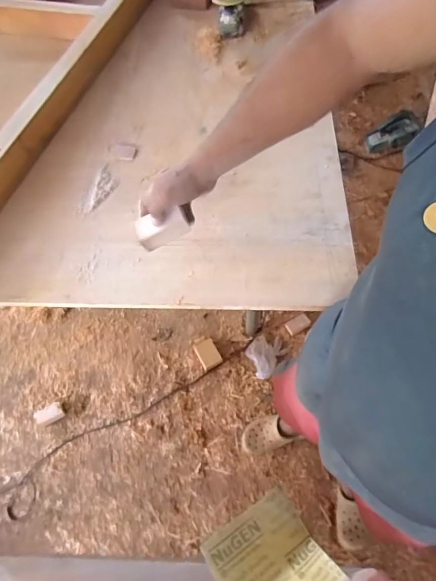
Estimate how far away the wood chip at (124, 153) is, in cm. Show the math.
Edge pixels: (110, 149), (138, 152)
Real size ~ 6.4 cm
Apparent size = sqrt((138 - 110)**2 + (152 - 149)**2) = 28 px
Focal length ~ 370 px
Depth = focal length * real size / apparent size = 370 * 6.4 / 28 = 84.6 cm
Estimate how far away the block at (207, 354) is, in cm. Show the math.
Edge pixels: (200, 340), (214, 367)
Real size ~ 12.2 cm
Apparent size = sqrt((214 - 200)**2 + (367 - 340)**2) = 30 px
Depth = focal length * real size / apparent size = 370 * 12.2 / 30 = 150.5 cm
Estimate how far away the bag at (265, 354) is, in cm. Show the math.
Edge pixels: (280, 338), (256, 378)
Real size ~ 18.5 cm
Apparent size = sqrt((280 - 256)**2 + (378 - 338)**2) = 47 px
Depth = focal length * real size / apparent size = 370 * 18.5 / 47 = 145.6 cm
